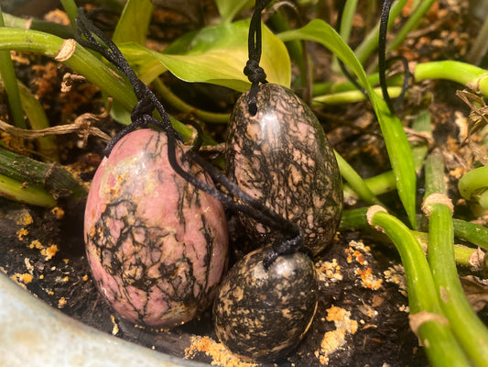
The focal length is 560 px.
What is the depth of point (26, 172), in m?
0.161
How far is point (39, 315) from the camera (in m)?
0.124
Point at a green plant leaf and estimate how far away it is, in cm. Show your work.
Position in the image: (379, 107)
Opposite edges: (315, 19), (414, 227)
Apparent size = √((414 − 315)² + (227 − 19)²) = 230 px
Real size ≈ 6.8 cm
Distance from the camera = focal length × real size ÷ apparent size = 560 × 6.8 ÷ 230 = 16.6 cm
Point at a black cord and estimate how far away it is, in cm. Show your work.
Position in the image: (172, 135)
Opposite edges: (79, 10), (295, 250)
Apparent size = √((295 − 79)² + (250 − 10)²) = 323 px
Real size ≈ 8.0 cm
Distance from the camera = focal length × real size ÷ apparent size = 560 × 8.0 ÷ 323 = 13.9 cm
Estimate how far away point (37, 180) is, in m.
0.163
